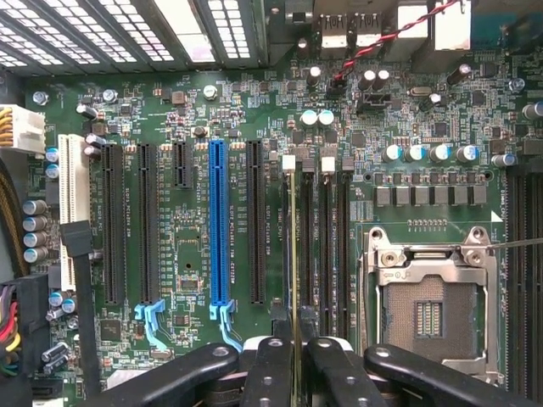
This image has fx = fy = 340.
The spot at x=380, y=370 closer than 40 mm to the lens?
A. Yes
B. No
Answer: B
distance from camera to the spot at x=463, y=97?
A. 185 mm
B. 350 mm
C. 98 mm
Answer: A
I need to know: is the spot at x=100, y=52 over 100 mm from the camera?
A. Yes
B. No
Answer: A
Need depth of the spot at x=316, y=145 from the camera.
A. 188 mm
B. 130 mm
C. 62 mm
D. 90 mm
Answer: A
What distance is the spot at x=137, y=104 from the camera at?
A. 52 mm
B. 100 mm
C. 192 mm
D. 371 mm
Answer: C
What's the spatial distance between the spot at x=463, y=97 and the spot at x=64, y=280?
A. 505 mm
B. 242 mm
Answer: B
